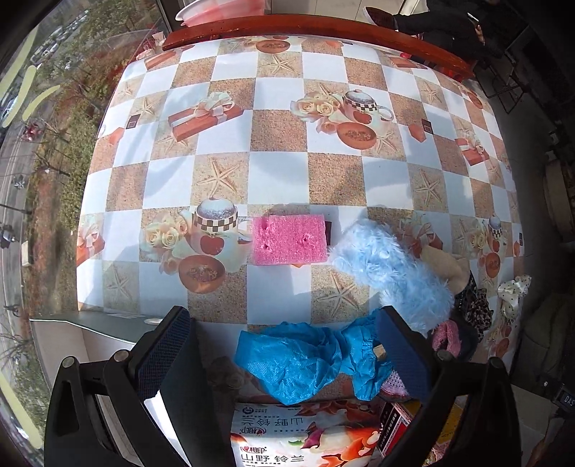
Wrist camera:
Q: Depth to the pink sponge at 289,240, please.
A: 203 mm
Q: The pink sponge at 289,240 width?
A: 46 mm
Q: real length of the pink sponge at 289,240?
A: 69 mm
Q: I want the one farther from the camera, the table at 280,93 or the blue furry cloth at 392,266.
A: the table
